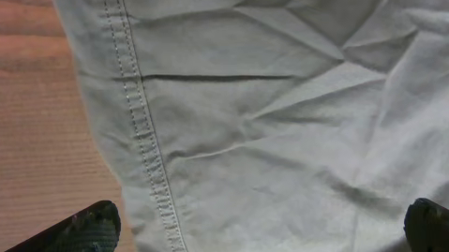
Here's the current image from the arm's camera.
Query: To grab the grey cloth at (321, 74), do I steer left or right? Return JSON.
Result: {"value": "right"}
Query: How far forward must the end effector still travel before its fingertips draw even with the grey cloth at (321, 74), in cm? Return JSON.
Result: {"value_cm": 10.5}
